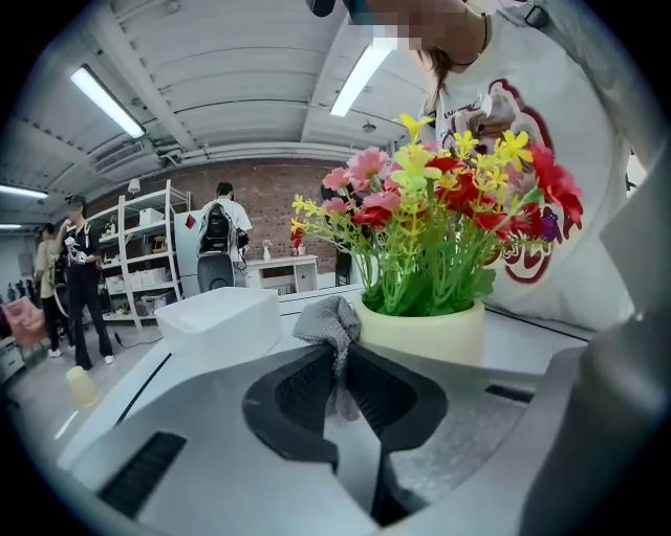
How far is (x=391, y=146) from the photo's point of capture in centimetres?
270.9

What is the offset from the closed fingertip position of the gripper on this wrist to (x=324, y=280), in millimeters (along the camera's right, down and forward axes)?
(-252, 220, 2863)

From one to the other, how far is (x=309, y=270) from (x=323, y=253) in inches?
18.60

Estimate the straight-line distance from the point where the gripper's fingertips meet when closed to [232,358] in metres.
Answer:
0.115

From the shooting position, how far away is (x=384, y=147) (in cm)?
283.9

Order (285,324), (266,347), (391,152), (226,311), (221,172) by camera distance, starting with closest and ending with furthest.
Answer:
(226,311) → (266,347) → (285,324) → (221,172) → (391,152)

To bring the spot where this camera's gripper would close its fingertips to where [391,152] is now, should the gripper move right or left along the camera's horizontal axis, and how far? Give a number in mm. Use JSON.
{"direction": "right", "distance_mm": 1115}

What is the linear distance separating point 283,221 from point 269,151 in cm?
122.8

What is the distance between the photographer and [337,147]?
236.2 cm

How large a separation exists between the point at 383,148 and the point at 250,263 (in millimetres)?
3464

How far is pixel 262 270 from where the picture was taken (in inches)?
93.63

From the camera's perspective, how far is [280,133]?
2.168 m

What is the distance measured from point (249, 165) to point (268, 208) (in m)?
0.875

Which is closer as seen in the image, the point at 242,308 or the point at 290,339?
the point at 242,308

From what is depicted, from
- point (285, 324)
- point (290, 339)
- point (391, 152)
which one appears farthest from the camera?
point (391, 152)

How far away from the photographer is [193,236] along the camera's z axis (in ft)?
5.478

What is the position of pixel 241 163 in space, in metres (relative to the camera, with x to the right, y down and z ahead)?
(-1.669, -1.783, 2.235)

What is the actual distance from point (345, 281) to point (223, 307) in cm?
262.6

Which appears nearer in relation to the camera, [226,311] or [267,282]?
[226,311]

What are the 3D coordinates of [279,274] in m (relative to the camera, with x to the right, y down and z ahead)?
(-0.939, 0.149, 2.476)

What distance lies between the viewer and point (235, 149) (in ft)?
6.166

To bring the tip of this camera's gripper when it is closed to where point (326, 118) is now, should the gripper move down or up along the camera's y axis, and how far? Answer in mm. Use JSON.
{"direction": "up", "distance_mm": 2376}

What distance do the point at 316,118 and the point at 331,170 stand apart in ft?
3.299

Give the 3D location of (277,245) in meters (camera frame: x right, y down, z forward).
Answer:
(-1.055, -0.356, 2.670)

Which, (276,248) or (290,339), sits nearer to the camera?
(290,339)

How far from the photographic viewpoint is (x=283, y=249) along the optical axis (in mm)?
2717

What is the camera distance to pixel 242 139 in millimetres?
2105
